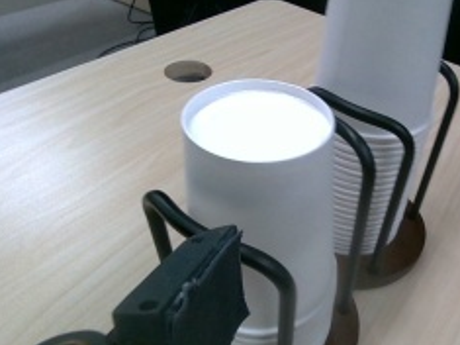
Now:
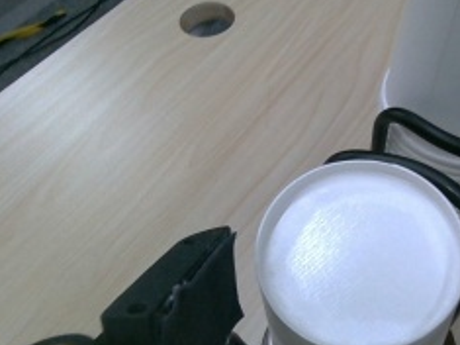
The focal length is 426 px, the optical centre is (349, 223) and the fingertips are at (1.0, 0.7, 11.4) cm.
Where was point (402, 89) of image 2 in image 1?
[323, 76]
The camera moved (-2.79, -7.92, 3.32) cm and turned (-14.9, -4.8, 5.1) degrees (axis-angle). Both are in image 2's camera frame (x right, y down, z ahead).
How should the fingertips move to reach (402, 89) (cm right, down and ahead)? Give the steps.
Same point in image 1: (323, 76)
Lens distortion: small
Without the rotation = (323, 76) rotated by (14.9, 4.8, -5.1) degrees = (338, -61)
Parallax in y = -61 - 89 = -150 px
Pixels from centre = -61 - 223 = -284 px
Depth = (focal length × move down - pixels from centre × move ahead) / parallax = (426 × (-7.92) - (-284) × 3.32) / (-150) = (-3373.92 - (-942.88)) / (-150) = -2431.04 / (-150) = 16.2 cm
Right of the camera = (x - centre x) × depth / focal length = (402 - 349) × 16.2 / 426 = 2.0 cm
Down from the camera = (y - centre y) × depth / focal length = (89 - 223) × 16.2 / 426 = -5.1 cm
Offset = (right, down, depth) - fingertips = (2.0, -5.1, 16.2) - (1.0, 0.7, 11.4) = (1.0, -5.8, 4.8) cm
Would closing now pinch that exact spot? no
